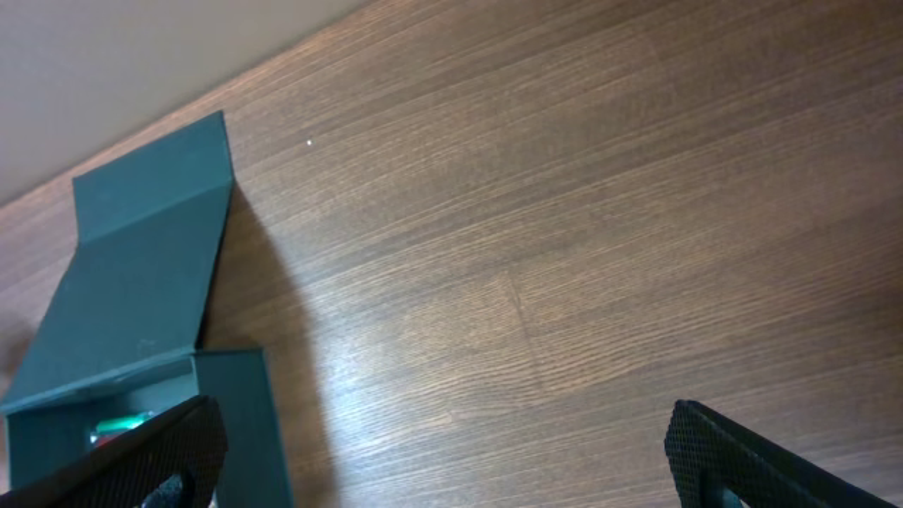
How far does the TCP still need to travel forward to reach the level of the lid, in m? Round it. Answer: 0.25
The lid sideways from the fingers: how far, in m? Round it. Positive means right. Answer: -0.27
